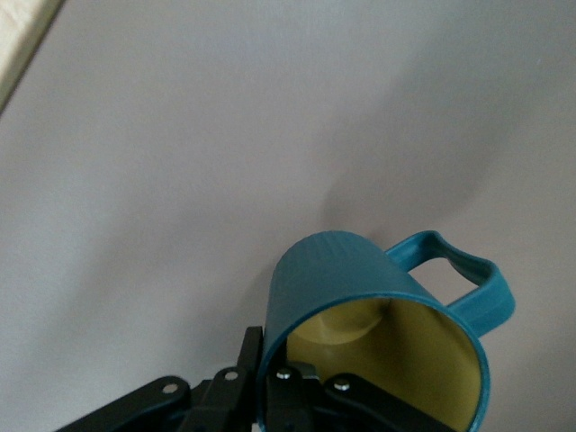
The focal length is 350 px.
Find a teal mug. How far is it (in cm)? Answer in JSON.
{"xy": [348, 310], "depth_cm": 21.7}
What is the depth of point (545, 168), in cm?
27.9
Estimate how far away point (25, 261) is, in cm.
28.1
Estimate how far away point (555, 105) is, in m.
0.26
